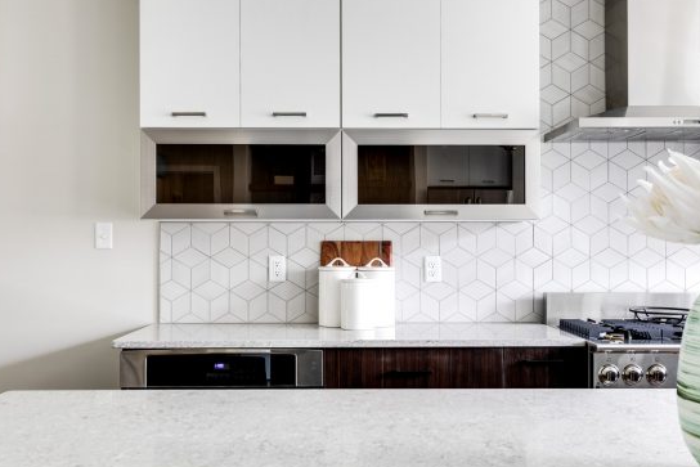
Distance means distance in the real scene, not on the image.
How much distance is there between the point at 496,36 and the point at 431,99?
37 centimetres

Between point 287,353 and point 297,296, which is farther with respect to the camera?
point 297,296

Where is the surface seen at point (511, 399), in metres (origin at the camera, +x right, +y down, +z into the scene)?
(0.32, 0.33, 1.28)

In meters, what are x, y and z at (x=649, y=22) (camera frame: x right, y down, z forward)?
(1.28, -0.90, 2.73)

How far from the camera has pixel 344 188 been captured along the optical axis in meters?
2.61

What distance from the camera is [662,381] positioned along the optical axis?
231cm

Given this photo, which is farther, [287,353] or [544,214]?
[544,214]

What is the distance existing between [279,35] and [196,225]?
954mm

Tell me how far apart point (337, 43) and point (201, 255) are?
114 centimetres

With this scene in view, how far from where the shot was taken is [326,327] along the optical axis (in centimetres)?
278

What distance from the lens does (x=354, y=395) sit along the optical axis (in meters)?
1.31

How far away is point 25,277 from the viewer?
295cm

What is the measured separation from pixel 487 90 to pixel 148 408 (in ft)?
6.27

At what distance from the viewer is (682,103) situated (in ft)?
8.92

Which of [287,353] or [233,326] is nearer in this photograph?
[287,353]

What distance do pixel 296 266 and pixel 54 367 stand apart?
119 cm

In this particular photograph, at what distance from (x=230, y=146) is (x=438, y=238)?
104 centimetres

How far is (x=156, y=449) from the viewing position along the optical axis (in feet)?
3.19

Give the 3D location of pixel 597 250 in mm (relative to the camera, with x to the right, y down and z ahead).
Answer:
(1152, 78, 2990)

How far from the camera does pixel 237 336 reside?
2.51m

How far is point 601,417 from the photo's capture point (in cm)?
115
